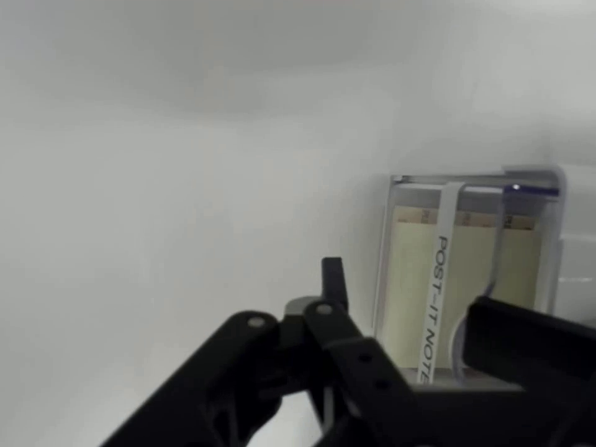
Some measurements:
Input: i need the depth for the box located at 549,248
No need to be exact. Write numbers in words.
Output: Thirteen centimetres.
Input: What's the range from the camera to the point at 586,161? No need to be exact. Write numbers in words.
Output: Twenty-nine centimetres.
Input: What's the distance from my viewpoint to the point at 334,120? No need to be exact. Write numbers in words.
Output: Twenty-five centimetres.
Input: I need to know: is the point at 58,36 over 40 centimetres from the camera?
Output: No.
Input: the depth at the point at 143,286? No need to be exact. Write numbers in words.
Output: Twenty-four centimetres.
Input: Estimate how far from the lens the point at 167,34 is. No need to be exact. Write numbers in words.
Output: Twenty-three centimetres.
